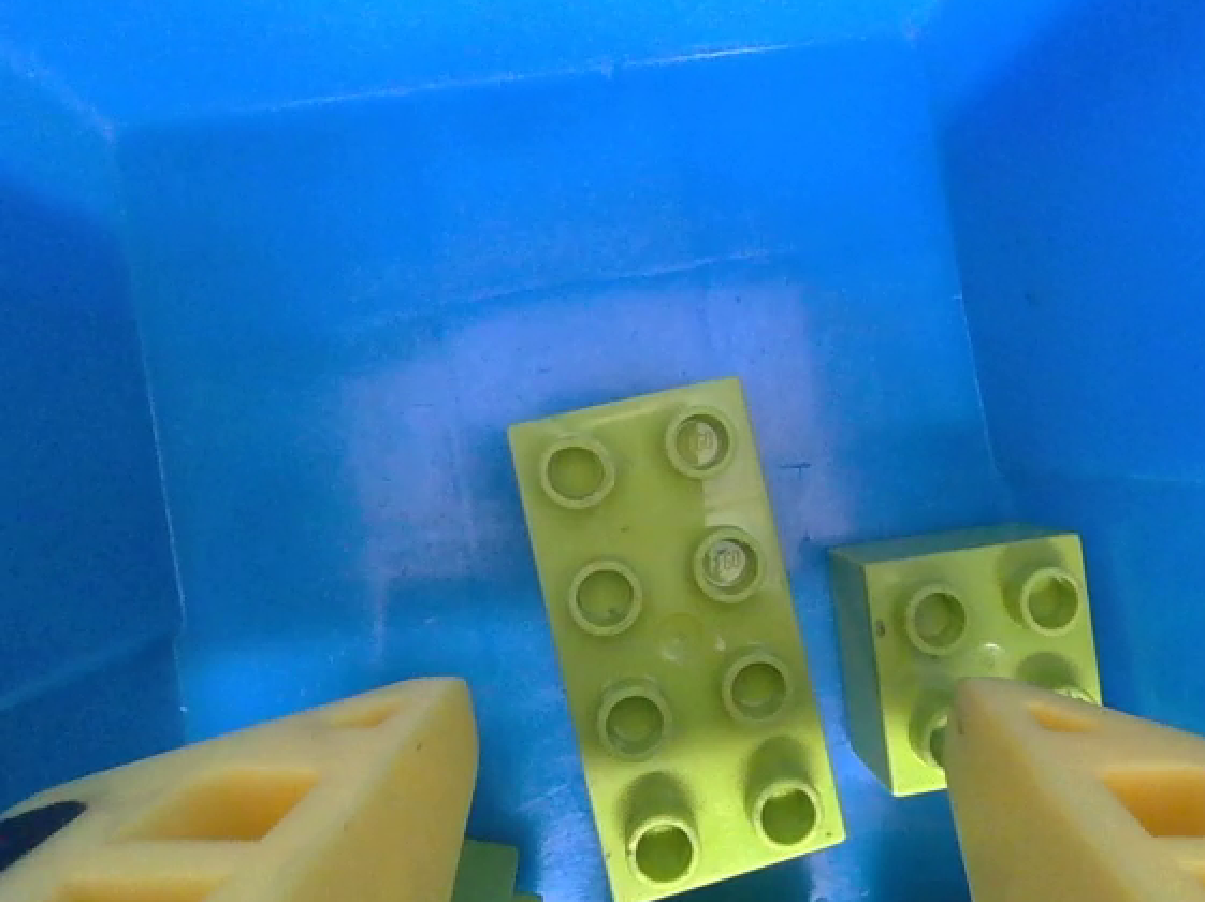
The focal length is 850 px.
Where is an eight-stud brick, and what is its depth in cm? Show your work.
Location: (673, 630)
Endpoints: (621, 401), (732, 878)
Size in the image = √((732 - 621)² + (878 - 401)²) = 490 px
True size ≈ 6.3 cm
Depth = focal length · true size / size in the image = 850 · 6.3 / 490 = 10.9 cm
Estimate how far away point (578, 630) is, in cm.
10.8
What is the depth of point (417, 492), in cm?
12.4
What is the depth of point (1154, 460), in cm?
10.0
